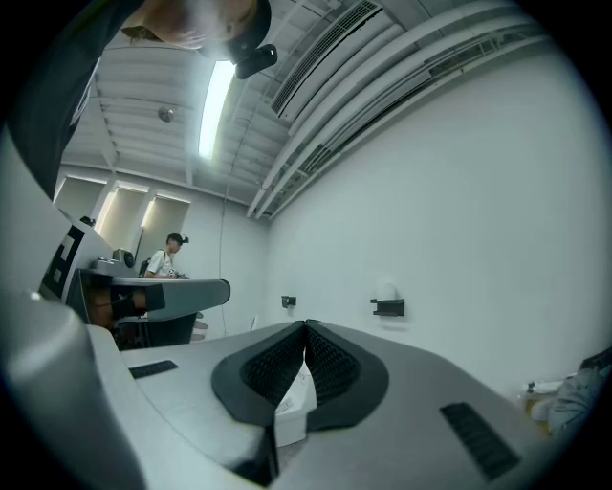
Operator: What depth does the camera see the spot at pixel (369, 261) at in centimeters? A rough figure will do. Say it as you would aloud.
Robot: Ninety-nine centimetres
Operator: Guess how far the spot at pixel (204, 182) is from the lens. [centimeters] A rough figure will do. Say it as you would aloud.
Robot: Two hundred thirty-six centimetres
Operator: distance camera the spot at pixel (361, 314)
[centimeters] A rough figure will do. Say it as you would aloud.
Robot: Ninety-three centimetres
Operator: the depth at the spot at pixel (270, 287) in centimeters? A rough figure will do. Say it as you would aloud.
Robot: Two hundred forty-three centimetres
